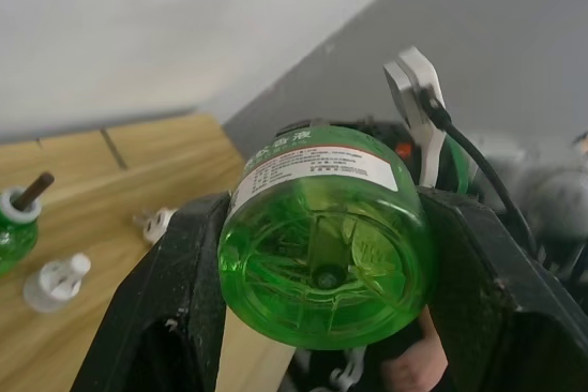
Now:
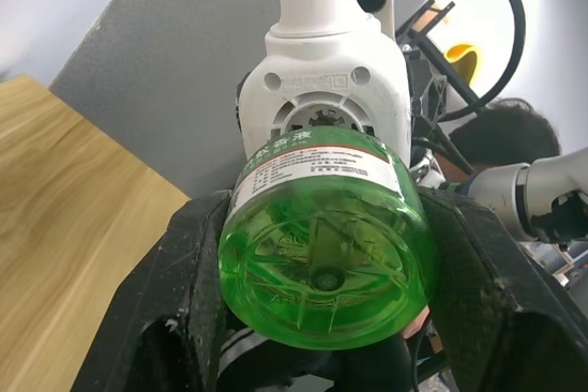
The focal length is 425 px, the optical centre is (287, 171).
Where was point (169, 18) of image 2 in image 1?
[336, 92]
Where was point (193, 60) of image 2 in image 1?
hidden
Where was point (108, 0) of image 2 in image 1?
[288, 67]
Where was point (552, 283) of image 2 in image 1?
on the gripper
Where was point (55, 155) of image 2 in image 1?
[216, 185]
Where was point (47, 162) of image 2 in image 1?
[209, 189]
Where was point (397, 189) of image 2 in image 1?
on the gripper
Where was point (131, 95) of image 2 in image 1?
hidden
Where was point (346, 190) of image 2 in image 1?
moved
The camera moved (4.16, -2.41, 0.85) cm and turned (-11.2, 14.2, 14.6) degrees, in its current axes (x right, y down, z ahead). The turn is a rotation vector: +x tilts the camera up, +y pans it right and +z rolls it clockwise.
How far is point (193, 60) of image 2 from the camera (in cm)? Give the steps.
Match in image 1: hidden, so can't triangulate
Estimated depth ~ 69.1 cm
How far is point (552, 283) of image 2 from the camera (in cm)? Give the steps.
Match in image 1: it moves with the camera, so can't triangulate
Estimated depth ~ 6.1 cm
